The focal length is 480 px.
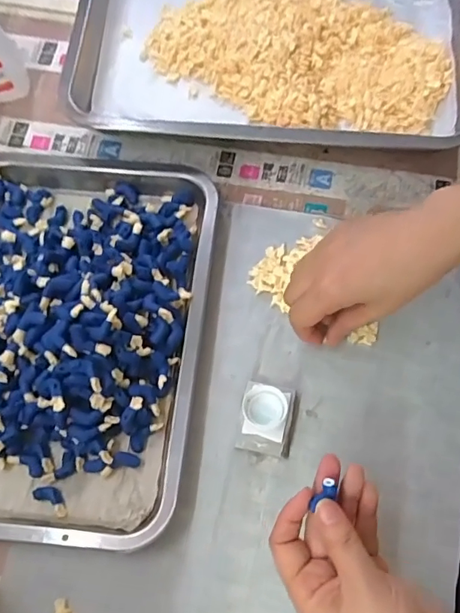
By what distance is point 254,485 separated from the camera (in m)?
0.32

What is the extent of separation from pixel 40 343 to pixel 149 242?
0.12 meters

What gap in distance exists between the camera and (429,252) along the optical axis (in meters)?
0.32

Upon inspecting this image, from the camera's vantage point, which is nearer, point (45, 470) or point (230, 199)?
point (45, 470)

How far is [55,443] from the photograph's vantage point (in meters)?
0.35

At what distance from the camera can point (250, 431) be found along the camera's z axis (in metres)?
0.33

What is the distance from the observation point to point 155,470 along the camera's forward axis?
0.33 meters

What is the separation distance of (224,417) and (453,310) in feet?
0.66

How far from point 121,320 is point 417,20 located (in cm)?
40.9

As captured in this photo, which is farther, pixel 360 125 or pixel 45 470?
pixel 360 125

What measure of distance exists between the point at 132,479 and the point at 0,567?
10.7 cm

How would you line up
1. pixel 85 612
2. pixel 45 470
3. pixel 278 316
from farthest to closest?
pixel 278 316
pixel 45 470
pixel 85 612

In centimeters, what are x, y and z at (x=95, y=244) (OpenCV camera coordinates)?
(-10.6, -4.2, 41.0)

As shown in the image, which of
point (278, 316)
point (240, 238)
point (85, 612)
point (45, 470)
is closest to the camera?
point (85, 612)

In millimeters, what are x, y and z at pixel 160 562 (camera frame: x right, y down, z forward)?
(-48, 177, 299)

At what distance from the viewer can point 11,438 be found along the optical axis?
334mm

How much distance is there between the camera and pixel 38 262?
387 millimetres

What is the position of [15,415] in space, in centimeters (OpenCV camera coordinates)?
(-14.9, 8.0, 33.5)

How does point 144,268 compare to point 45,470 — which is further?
point 144,268

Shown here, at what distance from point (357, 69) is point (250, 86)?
0.10 m

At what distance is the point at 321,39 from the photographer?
499mm

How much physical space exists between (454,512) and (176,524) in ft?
0.65

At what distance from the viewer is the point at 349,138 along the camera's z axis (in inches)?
16.47
